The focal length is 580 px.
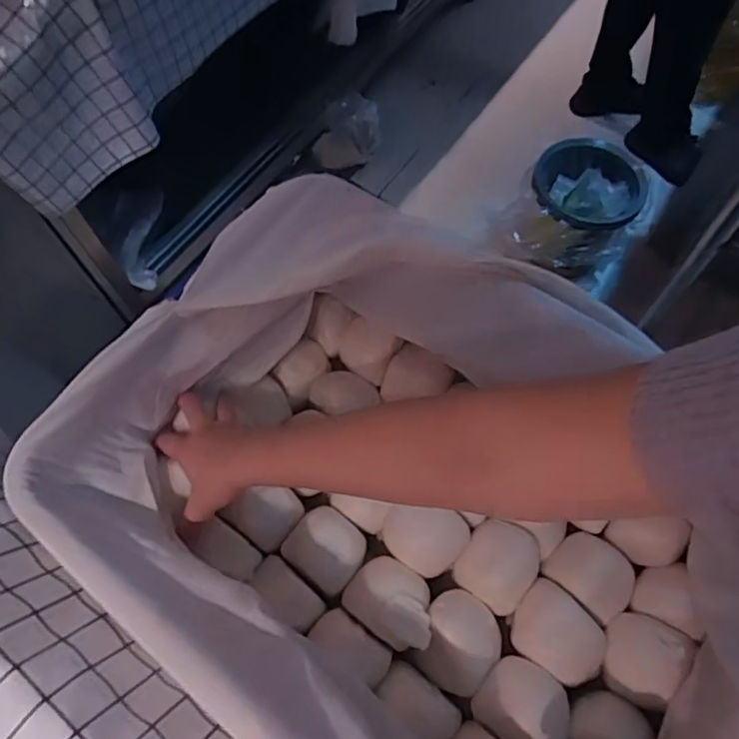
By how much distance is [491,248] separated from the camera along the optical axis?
1.531 metres

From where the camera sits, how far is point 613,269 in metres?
1.582

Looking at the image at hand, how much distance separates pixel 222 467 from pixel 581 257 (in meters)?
1.277

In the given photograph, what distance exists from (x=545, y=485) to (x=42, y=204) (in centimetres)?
113.4

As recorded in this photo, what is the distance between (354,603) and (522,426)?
34.2cm

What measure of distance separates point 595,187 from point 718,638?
1.235 meters

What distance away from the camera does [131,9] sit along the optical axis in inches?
42.28

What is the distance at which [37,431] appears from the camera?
1.610 feet

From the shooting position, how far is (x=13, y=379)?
132.7 centimetres

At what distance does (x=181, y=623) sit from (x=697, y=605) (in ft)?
1.554

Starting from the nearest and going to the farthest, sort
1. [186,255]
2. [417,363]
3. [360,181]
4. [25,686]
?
1. [25,686]
2. [417,363]
3. [186,255]
4. [360,181]

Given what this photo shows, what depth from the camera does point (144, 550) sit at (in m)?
0.471

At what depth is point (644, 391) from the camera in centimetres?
29.4

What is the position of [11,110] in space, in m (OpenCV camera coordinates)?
(-0.595, -0.431, 0.970)

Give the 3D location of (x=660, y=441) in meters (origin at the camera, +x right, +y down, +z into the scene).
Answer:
(0.141, 0.035, 0.284)

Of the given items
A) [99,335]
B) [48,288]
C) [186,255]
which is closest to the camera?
[48,288]

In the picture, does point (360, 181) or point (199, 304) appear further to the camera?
point (360, 181)

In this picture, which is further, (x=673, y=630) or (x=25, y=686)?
(x=673, y=630)

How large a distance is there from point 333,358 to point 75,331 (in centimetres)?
92.7

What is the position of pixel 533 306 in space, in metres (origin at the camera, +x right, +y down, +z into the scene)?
(0.151, -0.058, 0.537)

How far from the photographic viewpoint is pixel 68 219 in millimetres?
1200

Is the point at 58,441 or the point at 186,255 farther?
the point at 186,255

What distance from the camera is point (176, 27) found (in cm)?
119.1
